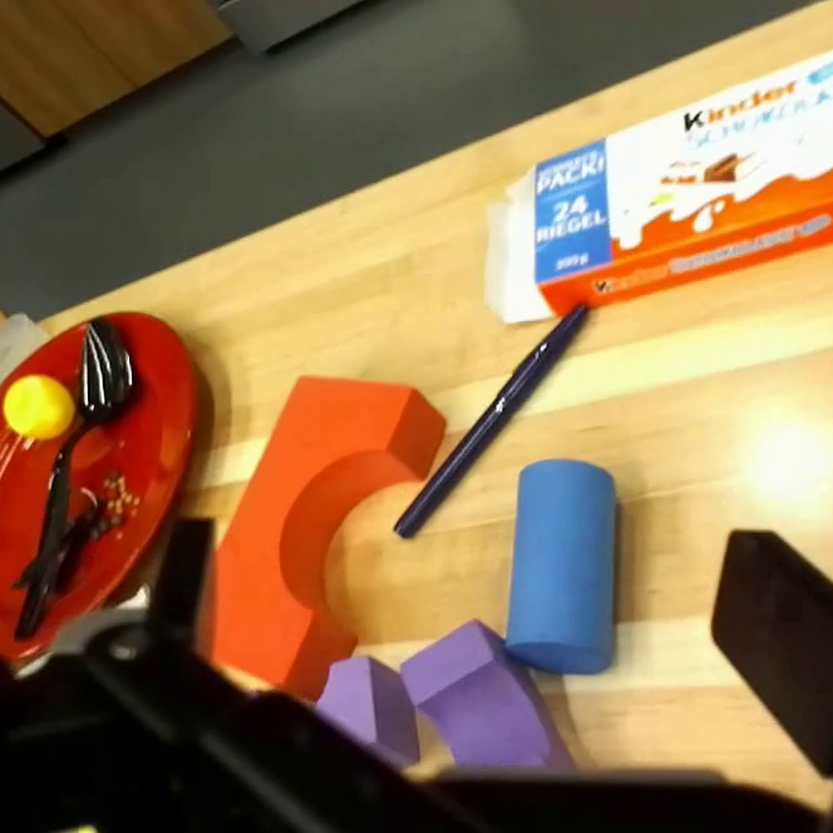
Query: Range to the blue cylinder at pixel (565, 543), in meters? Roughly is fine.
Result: Somewhere near 0.35 meters.
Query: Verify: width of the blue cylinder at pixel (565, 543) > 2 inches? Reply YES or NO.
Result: NO
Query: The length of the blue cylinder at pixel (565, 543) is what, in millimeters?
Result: Somewhere around 82 millimeters.
